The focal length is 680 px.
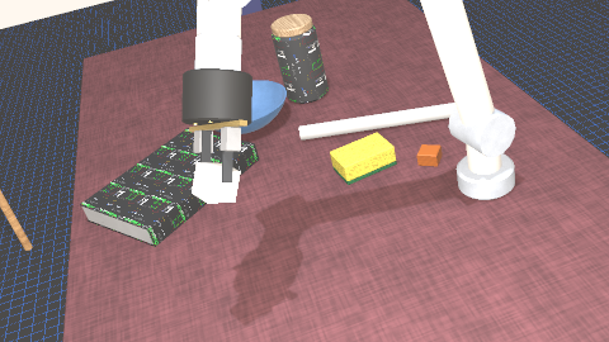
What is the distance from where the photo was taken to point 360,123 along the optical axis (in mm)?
1155

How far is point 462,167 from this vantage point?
3.155 feet

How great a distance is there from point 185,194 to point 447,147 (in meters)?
0.416

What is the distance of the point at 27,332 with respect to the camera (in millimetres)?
2364

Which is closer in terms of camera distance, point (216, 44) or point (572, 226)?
point (216, 44)

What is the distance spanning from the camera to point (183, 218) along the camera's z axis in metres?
1.059

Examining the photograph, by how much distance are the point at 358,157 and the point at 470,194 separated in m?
0.186

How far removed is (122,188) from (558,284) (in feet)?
2.256

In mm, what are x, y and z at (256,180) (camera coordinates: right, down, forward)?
(-76, 15, 1116)

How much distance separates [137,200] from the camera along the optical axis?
3.544 ft

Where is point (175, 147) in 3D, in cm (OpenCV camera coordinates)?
(-21.9, -4.1, 119.5)

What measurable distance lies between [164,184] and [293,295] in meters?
0.337

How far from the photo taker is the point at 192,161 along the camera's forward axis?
45.05 inches

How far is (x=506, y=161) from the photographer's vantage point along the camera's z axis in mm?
951

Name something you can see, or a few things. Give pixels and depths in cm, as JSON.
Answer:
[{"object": "jar", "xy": [300, 58], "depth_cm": 124.3}, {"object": "hammer", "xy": [376, 122], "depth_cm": 115.1}, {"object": "block", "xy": [429, 155], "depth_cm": 103.0}]

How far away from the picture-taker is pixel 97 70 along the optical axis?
1.658 meters
